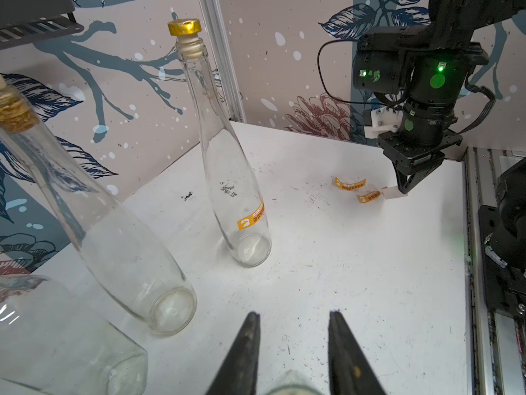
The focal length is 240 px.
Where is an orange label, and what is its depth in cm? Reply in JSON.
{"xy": [250, 218], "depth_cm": 35.1}
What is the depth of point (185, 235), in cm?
48.9
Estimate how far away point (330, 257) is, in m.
0.421
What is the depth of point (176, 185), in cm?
61.0
